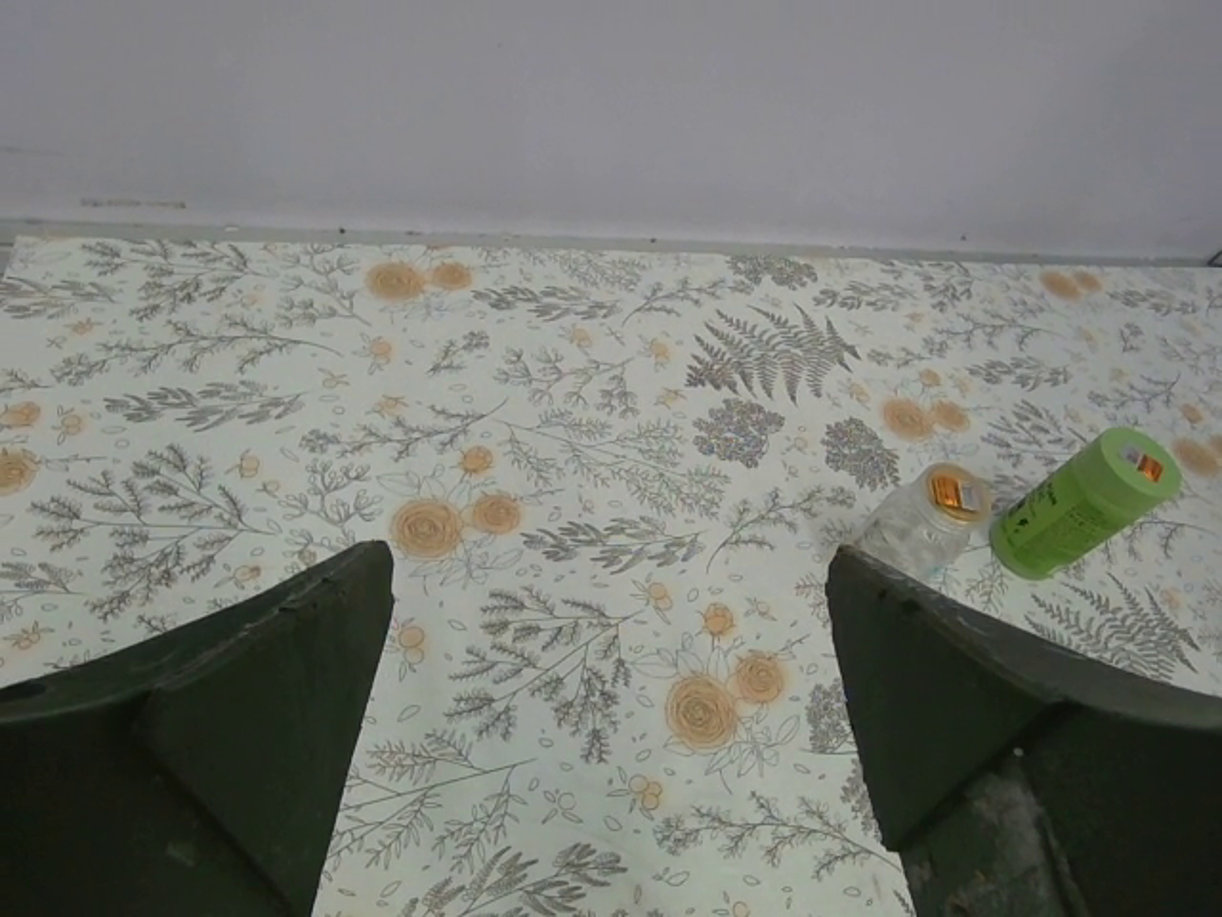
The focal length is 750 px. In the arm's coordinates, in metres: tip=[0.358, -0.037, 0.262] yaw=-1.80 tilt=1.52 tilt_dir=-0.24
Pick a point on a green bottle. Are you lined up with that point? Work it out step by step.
Green bottle: at (1121, 476)
Going straight down, the gripper lands at: (502, 827)
Gap right in the picture ≈ 0.319 m
Gap up in the picture ≈ 0.173 m
Picture right, in the arm's axes = (cos(yaw), sin(yaw)) = (cos(-1.80), sin(-1.80)) = (-0.227, -0.974)
Picture up, in the arm's axes = (-sin(yaw), cos(yaw)) = (0.974, -0.227)
Move = gap right × picture right + gap up × picture up = 0.319 × (-0.227, -0.974) + 0.173 × (0.974, -0.227) = (0.096, -0.350) m
Goal = tip + move = (0.358, -0.037) + (0.096, -0.350) = (0.454, -0.387) m
Distance to move = √(0.096² + (-0.350)²) = 0.363 m
Lined up (within 0.02 m)? 0.363 ≥ 0.02, so no
